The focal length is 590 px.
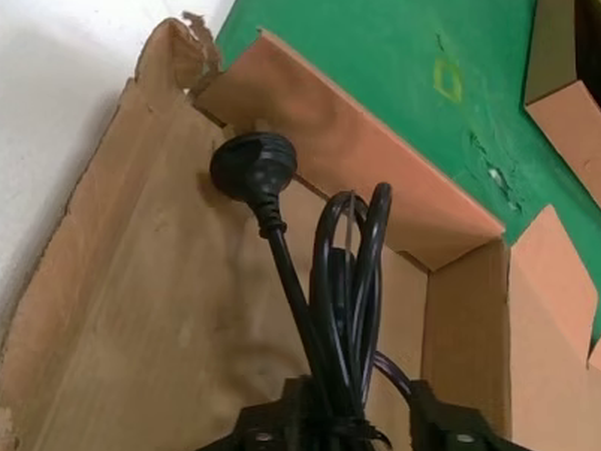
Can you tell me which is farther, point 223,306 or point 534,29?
point 534,29

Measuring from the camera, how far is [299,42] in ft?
1.137

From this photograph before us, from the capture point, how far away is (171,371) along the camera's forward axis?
227 mm

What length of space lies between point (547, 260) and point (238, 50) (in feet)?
0.738

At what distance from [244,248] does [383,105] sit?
16.6 centimetres

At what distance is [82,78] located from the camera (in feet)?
0.824

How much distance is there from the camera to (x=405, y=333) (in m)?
0.321

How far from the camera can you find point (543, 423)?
31.6 cm

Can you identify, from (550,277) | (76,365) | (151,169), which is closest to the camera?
(76,365)

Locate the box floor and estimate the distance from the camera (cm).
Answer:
[106, 305], 21.9 cm

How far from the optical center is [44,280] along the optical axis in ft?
0.554

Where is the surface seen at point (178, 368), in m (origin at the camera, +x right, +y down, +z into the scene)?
(-0.047, 0.055, 0.230)

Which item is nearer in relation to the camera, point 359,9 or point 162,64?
point 162,64

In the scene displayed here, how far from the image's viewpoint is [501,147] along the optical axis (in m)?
0.469

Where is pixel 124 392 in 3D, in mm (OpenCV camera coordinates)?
(-62, 59, 214)

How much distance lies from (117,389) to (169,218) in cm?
7.1

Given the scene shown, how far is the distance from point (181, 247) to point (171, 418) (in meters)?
0.067

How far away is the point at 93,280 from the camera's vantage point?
0.211 m

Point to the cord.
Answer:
(338, 274)
